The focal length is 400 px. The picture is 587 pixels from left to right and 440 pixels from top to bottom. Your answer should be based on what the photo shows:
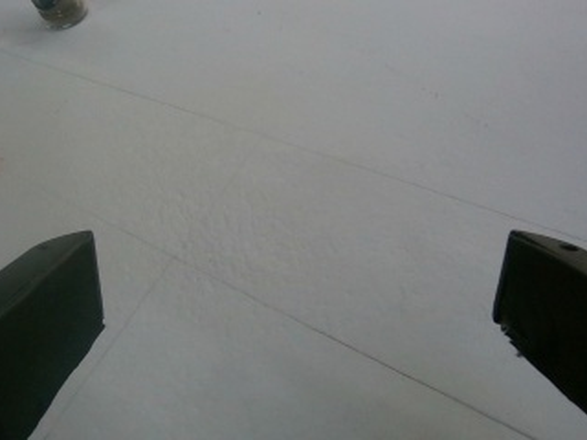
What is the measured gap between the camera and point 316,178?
0.22 meters

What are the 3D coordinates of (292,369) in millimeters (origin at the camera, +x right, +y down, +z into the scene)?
(-1, 63, 169)

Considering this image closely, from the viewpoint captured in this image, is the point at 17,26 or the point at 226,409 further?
the point at 17,26

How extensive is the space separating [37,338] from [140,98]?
0.24 meters

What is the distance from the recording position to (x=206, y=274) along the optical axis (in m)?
0.20

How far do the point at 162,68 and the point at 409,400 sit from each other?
10.39 inches

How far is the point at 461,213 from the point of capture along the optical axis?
0.20 meters

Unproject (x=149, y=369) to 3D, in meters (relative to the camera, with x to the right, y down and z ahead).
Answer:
(-0.064, 0.067, 0.172)

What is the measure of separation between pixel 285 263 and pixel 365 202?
0.177ft

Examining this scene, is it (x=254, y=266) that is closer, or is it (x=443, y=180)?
(x=254, y=266)

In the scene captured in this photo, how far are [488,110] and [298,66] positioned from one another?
12.3 centimetres

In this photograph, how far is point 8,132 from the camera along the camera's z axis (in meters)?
0.26

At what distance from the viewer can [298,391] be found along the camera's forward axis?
16.5 cm

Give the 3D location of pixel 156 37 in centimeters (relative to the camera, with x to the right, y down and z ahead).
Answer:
(-10.9, -14.6, 31.0)

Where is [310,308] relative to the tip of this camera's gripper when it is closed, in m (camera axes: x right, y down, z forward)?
(0.008, 0.034, 0.070)

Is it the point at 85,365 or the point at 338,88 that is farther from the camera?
the point at 338,88

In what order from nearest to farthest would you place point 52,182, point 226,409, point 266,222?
point 226,409 < point 266,222 < point 52,182

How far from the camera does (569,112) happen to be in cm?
23.6

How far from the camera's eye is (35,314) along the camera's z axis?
0.06 metres

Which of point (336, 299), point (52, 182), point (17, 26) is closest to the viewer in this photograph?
point (336, 299)

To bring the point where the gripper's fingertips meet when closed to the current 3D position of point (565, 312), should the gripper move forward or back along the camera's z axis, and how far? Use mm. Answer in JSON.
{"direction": "back", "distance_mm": 34}

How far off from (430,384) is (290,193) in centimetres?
11.2

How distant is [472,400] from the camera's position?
16.0cm

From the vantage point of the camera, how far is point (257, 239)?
204 mm

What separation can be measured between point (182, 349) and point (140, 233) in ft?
0.23

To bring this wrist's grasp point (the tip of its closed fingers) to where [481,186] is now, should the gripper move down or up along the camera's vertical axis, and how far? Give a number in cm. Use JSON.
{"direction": "up", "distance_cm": 2.4}

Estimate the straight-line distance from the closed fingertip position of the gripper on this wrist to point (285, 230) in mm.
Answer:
93
